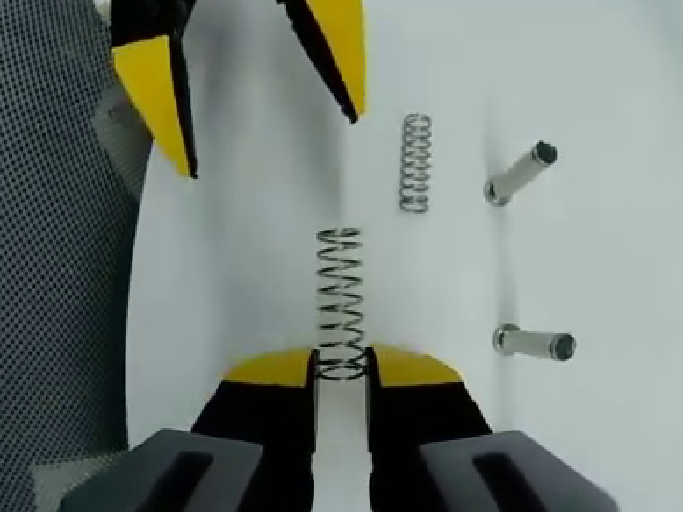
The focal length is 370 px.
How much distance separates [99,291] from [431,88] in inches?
9.55

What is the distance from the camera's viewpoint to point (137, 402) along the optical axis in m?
0.179

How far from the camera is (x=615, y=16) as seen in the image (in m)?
0.220

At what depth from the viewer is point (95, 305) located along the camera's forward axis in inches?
7.63

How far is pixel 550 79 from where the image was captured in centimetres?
20.8

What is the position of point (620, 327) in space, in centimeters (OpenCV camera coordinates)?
(17.4, 5.4, 18.3)

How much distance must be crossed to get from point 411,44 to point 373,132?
0.073 meters

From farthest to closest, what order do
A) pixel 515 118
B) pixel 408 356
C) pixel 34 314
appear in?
1. pixel 515 118
2. pixel 34 314
3. pixel 408 356

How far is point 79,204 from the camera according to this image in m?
0.179

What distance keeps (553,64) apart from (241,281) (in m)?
0.254

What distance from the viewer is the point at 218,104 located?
0.204m

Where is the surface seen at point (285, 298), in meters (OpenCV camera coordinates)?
(-0.028, 0.022, 0.188)

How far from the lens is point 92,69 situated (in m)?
0.166

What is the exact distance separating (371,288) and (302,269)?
0.036 m

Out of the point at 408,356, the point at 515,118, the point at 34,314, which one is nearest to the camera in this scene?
the point at 408,356

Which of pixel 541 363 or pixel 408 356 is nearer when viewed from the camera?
pixel 408 356

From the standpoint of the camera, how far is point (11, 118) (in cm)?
12.5

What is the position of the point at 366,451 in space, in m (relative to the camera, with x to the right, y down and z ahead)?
(0.013, 0.104, 0.176)

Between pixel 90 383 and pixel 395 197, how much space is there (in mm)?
220

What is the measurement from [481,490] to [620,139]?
10.25 inches

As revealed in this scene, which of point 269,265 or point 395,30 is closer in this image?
point 269,265

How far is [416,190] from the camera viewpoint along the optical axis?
0.196 m

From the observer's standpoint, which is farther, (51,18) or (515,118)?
(515,118)
